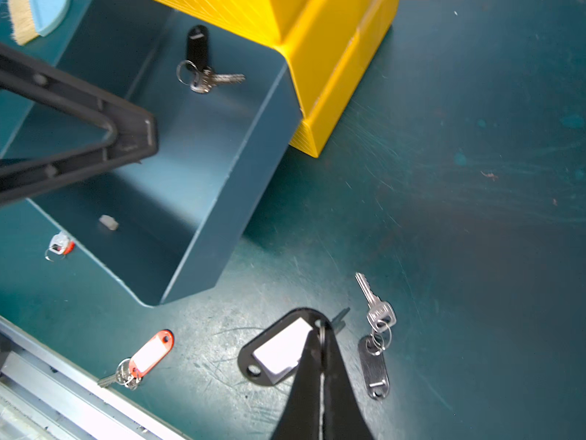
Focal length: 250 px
From the viewpoint of this photo, the drawer at (204, 228) is 15.8 cm away.
The distance separating the black tag at (198, 57) and the drawer at (204, 228) is roughly 17.2 cm.
From the viewpoint of this photo, the black tag at (198, 57) is 23.8 cm away.
The range from the camera to the dark tag at (374, 343) is 23.2 cm.
